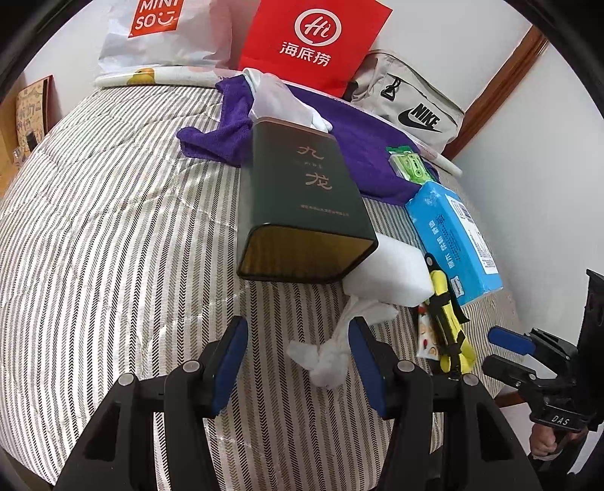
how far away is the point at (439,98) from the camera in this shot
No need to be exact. about 0.39 metres
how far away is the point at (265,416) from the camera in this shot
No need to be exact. about 0.12 metres
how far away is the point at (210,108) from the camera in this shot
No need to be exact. about 0.25 metres
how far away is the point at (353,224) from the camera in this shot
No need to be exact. about 0.13 metres
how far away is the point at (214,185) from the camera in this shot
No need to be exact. about 0.19 metres
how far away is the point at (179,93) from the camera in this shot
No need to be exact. about 0.25 metres
